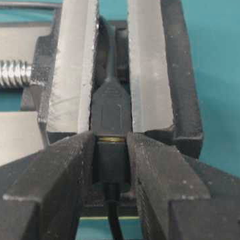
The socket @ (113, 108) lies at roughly 19.5 cm from the camera.
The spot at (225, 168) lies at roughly 24.0 cm from the camera.
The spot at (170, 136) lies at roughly 18.7 cm from the camera.
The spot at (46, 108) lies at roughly 19.9 cm from the camera.
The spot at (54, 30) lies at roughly 24.7 cm from the camera.
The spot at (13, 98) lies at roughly 28.4 cm from the camera.
